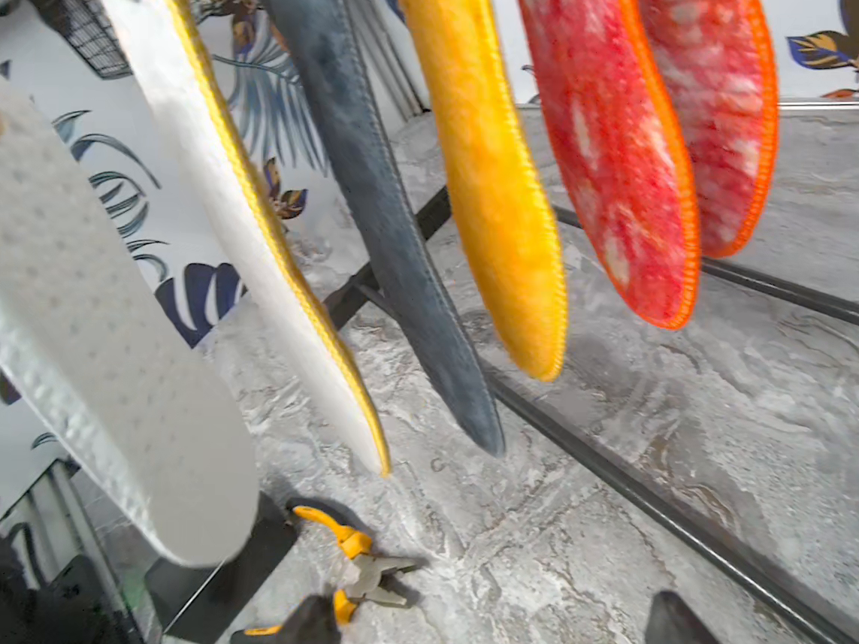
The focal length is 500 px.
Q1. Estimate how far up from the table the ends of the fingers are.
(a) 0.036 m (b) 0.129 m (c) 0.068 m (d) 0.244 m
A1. (d) 0.244 m

